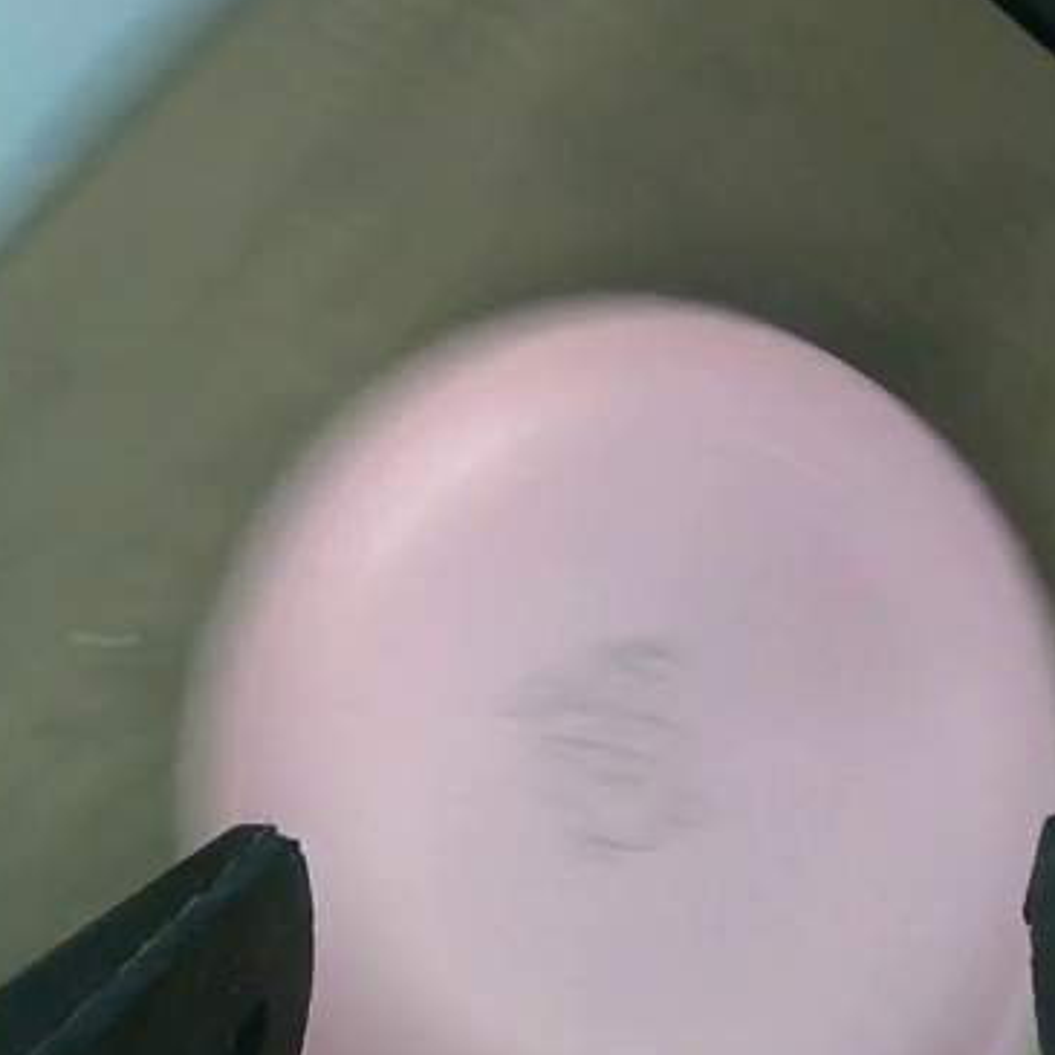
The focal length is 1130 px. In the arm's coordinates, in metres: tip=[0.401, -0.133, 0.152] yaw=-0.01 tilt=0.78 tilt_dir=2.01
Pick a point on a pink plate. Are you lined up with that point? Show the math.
Pink plate: pixel (634, 666)
Spot straight below the gripper: (948, 821)
Offset right in the image ≈ -0.067 m
Offset up in the image ≈ 0.032 m
Image right, in the arm's axes = (cos(yaw), sin(yaw)) = (cos(-0.01), sin(-0.01)) = (1.000, -0.010)
Image up, in the arm's axes = (-sin(yaw), cos(yaw)) = (0.010, 1.000)
Move = offset right * image right + offset up * image up = -0.067 * (1.000, -0.010) + 0.032 * (0.010, 1.000) = (-0.067, 0.033) m
Target = tip + move = (0.401, -0.133) + (-0.067, 0.033) = (0.334, -0.100) m
Distance to move = sqrt((-0.067)^2 + 0.033^2) = 0.075 m
Lined up (within 0.02 m)? 0.075 >= 0.02, so no
